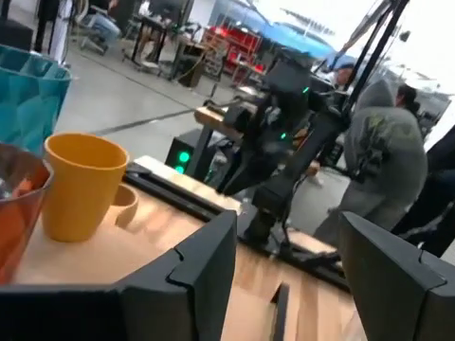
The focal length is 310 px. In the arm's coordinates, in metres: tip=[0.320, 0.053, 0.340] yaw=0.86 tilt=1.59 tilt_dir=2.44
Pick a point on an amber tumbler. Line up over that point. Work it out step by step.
Amber tumbler: at (84, 207)
Spot straight below the gripper: below the picture
Gap right in the picture: about -0.146 m
Gap up in the picture: about 0.185 m
Picture right, in the arm's axes = (cos(yaw), sin(yaw)) = (cos(0.86), sin(0.86)) = (0.652, 0.758)
Picture up, in the arm's axes = (-sin(yaw), cos(yaw)) = (-0.758, 0.652)
Move = gap right * picture right + gap up * picture up = -0.146 * (0.652, 0.758) + 0.185 * (-0.758, 0.652) = (-0.235, 0.010) m
New position = tip + move = (0.320, 0.053) + (-0.235, 0.010) = (0.085, 0.063) m
Length of the move = sqrt((-0.235)^2 + 0.010^2) = 0.235 m
Lined up to begin with (within 0.02 m)? 0.235 >= 0.02, so no
